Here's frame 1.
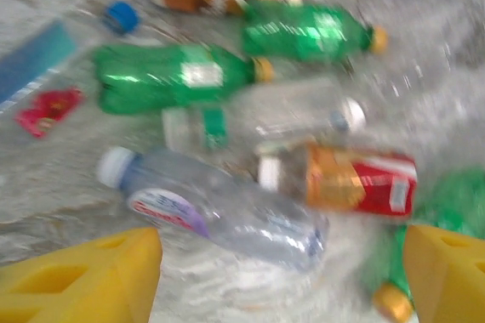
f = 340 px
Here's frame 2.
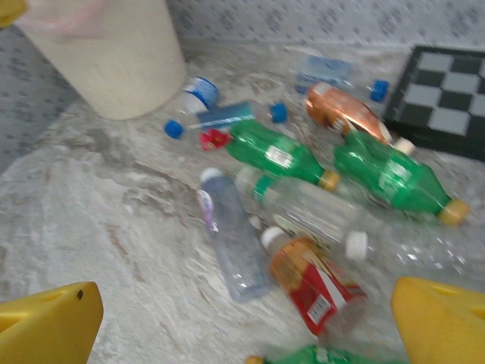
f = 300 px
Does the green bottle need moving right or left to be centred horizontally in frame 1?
Right
